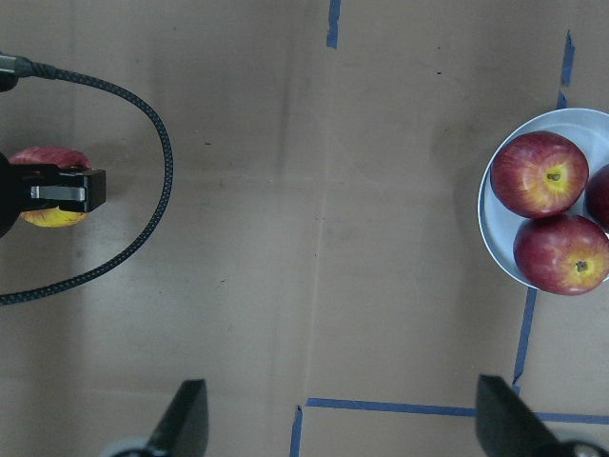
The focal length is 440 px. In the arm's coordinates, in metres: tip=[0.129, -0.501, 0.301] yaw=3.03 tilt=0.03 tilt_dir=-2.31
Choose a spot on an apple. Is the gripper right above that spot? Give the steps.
Apple: pixel (540, 170)
Going straight down, the gripper lands at: (313, 259)
Offset right in the picture ~ 0.196 m
Offset up in the picture ~ 0.084 m
Picture right, in the arm's axes = (cos(yaw), sin(yaw)) = (cos(3.03), sin(3.03)) = (-0.994, 0.111)
Picture up, in the arm's axes = (-sin(yaw), cos(yaw)) = (-0.111, -0.994)
Move = offset right * picture right + offset up * picture up = 0.196 * (-0.994, 0.111) + 0.084 * (-0.111, -0.994) = (-0.204, -0.062) m
Target = tip + move = (0.129, -0.501) + (-0.204, -0.062) = (-0.075, -0.563) m
Length of the move = sqrt((-0.204)**2 + (-0.062)**2) = 0.213 m
Lined up (within 0.02 m)? 0.213 >= 0.02, so no
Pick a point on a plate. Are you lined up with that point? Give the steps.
Plate: pixel (584, 126)
Going straight down, the gripper lands at: (313, 259)
Offset right in the picture ~ 0.274 m
Offset up in the picture ~ 0.130 m
Picture right, in the arm's axes = (cos(yaw), sin(yaw)) = (cos(3.03), sin(3.03)) = (-0.994, 0.111)
Picture up, in the arm's axes = (-sin(yaw), cos(yaw)) = (-0.111, -0.994)
Move = offset right * picture right + offset up * picture up = 0.274 * (-0.994, 0.111) + 0.130 * (-0.111, -0.994) = (-0.287, -0.099) m
Target = tip + move = (0.129, -0.501) + (-0.287, -0.099) = (-0.158, -0.600) m
Length of the move = sqrt((-0.287)**2 + (-0.099)**2) = 0.304 m
Lined up (within 0.02 m)? 0.304 >= 0.02, so no
